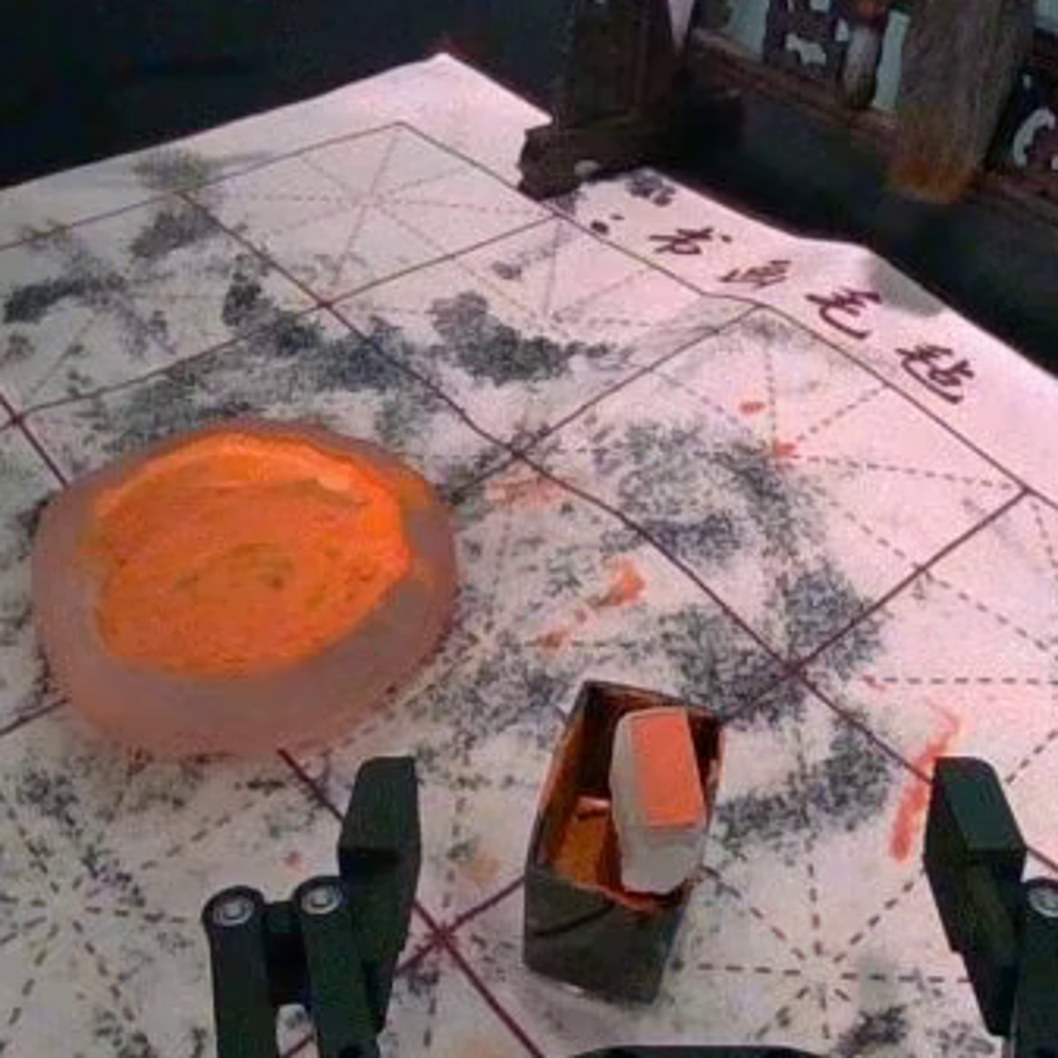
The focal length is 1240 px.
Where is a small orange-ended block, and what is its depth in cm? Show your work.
Pixel: (657, 773)
Endpoints: (650, 708), (666, 889)
Span in pixels = √((666 − 650)² + (889 − 708)²) = 182 px
True span ≈ 2.8 cm
Distance from the camera = focal length × true span / span in pixels = 1240 × 2.8 / 182 = 19.1 cm
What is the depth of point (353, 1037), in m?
0.12
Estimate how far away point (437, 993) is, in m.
0.22
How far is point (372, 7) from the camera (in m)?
0.60
